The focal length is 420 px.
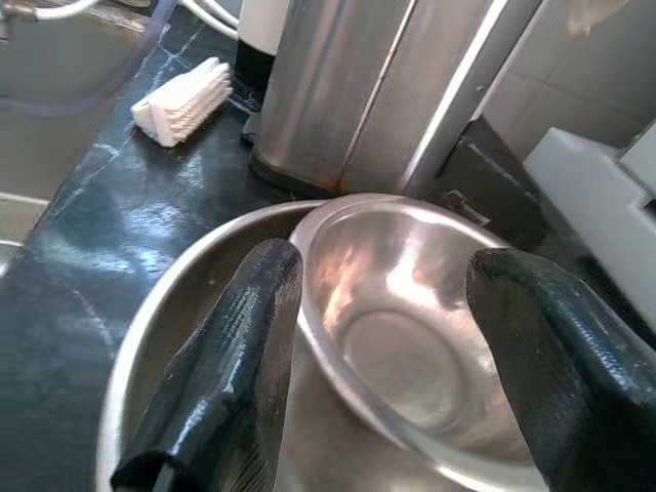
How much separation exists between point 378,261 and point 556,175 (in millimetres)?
323

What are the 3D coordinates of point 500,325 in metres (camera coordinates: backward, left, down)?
(-0.084, -0.037, 0.018)

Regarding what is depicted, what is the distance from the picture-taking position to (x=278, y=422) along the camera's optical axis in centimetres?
7.0

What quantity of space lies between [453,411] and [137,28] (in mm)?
385

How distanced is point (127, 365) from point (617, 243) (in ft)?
1.219

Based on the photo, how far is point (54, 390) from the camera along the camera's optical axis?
0.126m

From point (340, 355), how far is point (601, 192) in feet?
1.171

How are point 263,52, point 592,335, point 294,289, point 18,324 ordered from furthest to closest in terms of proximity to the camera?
point 263,52 > point 18,324 > point 294,289 > point 592,335

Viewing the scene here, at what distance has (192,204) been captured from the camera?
20.7cm

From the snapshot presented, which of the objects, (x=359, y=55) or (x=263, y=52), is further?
(x=263, y=52)

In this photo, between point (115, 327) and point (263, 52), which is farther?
point (263, 52)

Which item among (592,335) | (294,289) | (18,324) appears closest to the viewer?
(592,335)

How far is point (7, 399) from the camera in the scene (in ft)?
0.395

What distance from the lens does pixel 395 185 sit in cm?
24.1

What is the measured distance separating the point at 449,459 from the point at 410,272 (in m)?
0.096

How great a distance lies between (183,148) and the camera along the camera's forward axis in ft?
0.781

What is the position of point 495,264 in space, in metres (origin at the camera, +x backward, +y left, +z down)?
(-0.090, -0.038, 0.006)

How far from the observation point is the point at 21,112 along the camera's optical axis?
392mm

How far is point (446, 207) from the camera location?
287 mm

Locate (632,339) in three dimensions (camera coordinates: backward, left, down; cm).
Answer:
(-6.1, -4.7, 1.5)

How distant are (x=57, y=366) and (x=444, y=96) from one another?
0.203 metres

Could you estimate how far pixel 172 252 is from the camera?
18.1 cm
